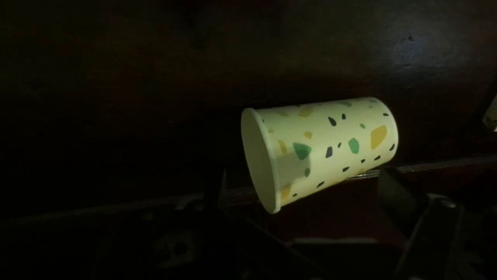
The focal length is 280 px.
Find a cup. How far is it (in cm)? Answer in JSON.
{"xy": [315, 143], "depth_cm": 19.5}
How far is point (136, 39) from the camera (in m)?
0.191
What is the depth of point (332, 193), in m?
0.328
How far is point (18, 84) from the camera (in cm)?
19.7
